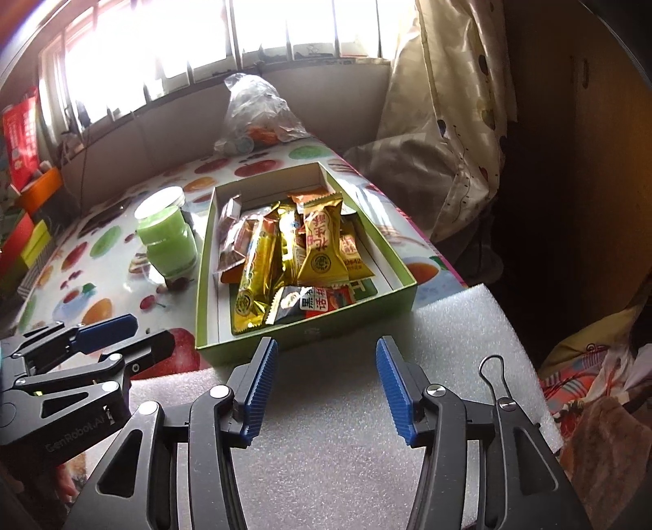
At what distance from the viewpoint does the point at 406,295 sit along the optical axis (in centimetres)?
15.7

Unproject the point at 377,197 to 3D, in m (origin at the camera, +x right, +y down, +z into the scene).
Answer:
(0.067, -0.102, 0.302)

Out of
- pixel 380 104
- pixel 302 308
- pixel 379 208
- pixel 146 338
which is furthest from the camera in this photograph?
pixel 380 104

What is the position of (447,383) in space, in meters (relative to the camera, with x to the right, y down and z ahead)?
(0.076, 0.065, 0.132)

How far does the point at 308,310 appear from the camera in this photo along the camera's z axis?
16.5cm

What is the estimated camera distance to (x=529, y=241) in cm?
57.7

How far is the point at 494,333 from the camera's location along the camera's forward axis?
0.481 ft

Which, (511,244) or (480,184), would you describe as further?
(511,244)

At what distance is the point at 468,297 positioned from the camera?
0.554 ft

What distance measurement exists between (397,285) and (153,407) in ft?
0.558

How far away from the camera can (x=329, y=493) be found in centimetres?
9.8

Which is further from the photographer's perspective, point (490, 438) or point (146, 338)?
point (146, 338)

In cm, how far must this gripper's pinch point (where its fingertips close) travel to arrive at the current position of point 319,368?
3.4

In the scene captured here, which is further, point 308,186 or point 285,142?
point 285,142

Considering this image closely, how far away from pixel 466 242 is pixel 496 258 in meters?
0.136

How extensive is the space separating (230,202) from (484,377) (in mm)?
306

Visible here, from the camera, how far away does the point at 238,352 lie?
147 mm

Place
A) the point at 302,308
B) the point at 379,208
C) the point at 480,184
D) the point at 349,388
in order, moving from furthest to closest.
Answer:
the point at 480,184 → the point at 379,208 → the point at 302,308 → the point at 349,388

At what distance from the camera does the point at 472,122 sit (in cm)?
42.9

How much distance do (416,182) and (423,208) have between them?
0.222 feet

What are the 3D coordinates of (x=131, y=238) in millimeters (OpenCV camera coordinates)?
(-312, -63, 316)

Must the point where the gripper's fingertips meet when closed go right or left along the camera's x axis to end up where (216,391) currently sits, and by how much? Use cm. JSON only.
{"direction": "left", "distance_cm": 3.9}

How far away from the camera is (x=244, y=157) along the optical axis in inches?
19.83

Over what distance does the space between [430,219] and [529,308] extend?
19.04 inches

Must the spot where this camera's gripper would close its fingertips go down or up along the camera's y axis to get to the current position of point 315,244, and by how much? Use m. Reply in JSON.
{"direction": "up", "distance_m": 0.061}

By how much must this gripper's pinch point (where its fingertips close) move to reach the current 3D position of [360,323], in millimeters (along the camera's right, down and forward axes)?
(22, -6, 33)

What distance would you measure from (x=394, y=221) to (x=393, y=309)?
12.9 cm
